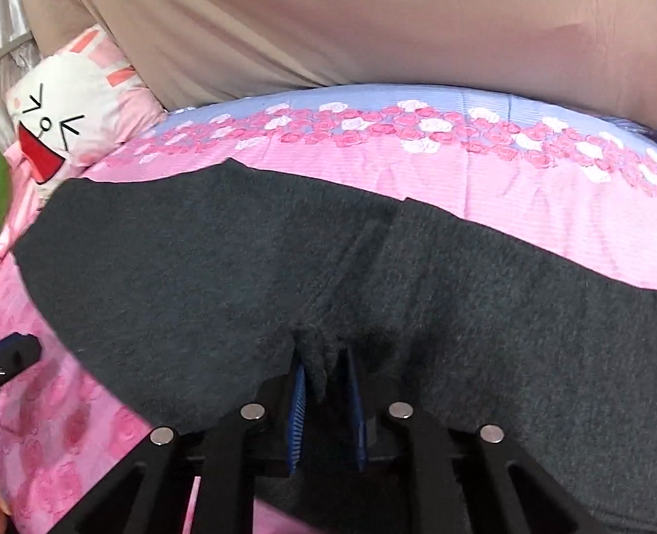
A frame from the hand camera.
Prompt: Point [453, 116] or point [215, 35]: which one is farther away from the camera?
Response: Point [215, 35]

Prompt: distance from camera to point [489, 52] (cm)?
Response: 27.4 cm

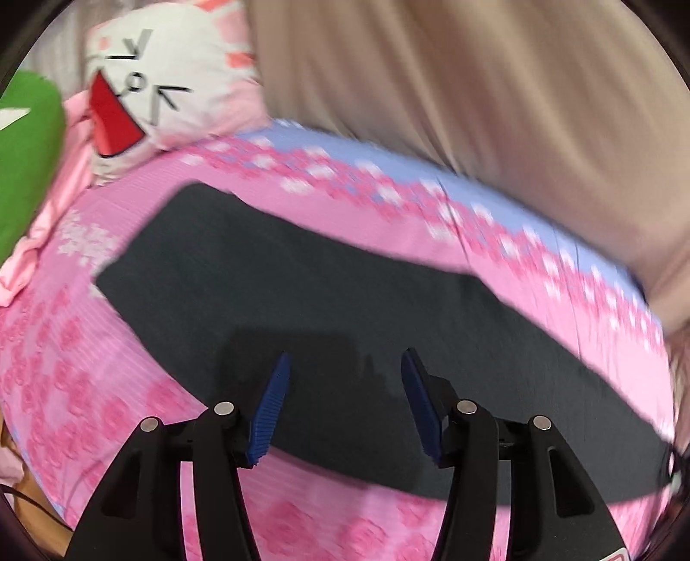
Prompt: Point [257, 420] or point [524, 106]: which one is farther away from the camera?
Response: Point [524, 106]

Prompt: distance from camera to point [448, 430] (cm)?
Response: 6.9 cm

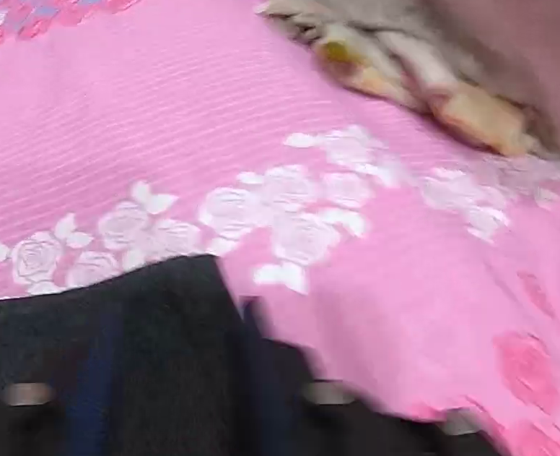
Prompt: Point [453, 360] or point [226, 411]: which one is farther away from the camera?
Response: Point [453, 360]

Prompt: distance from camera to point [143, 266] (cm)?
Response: 16.4 cm

